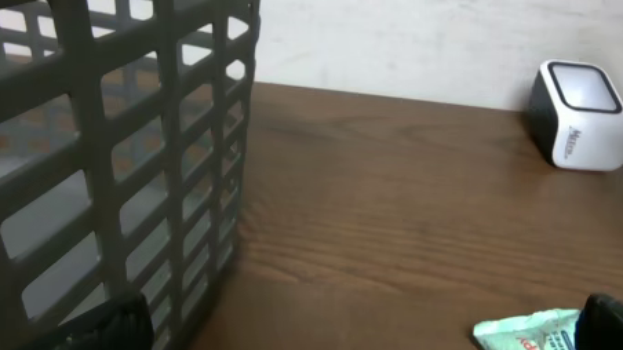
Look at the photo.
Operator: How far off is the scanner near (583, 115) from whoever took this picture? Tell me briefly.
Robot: Approximately 44.0 centimetres.
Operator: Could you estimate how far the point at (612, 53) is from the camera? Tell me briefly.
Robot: The camera is 53.0 centimetres from the point at (612, 53).
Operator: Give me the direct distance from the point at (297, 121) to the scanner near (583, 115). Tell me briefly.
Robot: Estimated: 31.6 centimetres.
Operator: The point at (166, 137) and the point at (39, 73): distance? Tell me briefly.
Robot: 6.2 centimetres
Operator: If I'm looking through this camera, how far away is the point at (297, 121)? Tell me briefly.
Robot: Depth: 53.2 centimetres.
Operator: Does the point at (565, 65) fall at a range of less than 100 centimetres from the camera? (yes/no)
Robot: Yes.
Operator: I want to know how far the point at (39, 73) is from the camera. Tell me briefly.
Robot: 10.9 centimetres.
